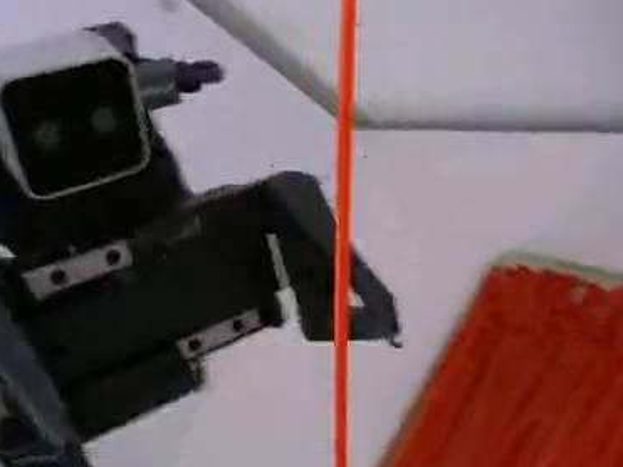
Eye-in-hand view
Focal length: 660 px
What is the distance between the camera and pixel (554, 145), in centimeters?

Looks like 64.2 cm.

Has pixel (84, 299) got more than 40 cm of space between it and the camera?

No

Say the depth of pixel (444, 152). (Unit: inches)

Looks like 31.0 in.

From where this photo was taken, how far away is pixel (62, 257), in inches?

Around 9.4 in.

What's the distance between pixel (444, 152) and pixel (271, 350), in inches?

13.0 in or so.

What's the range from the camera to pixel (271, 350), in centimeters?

84.9 cm or so.

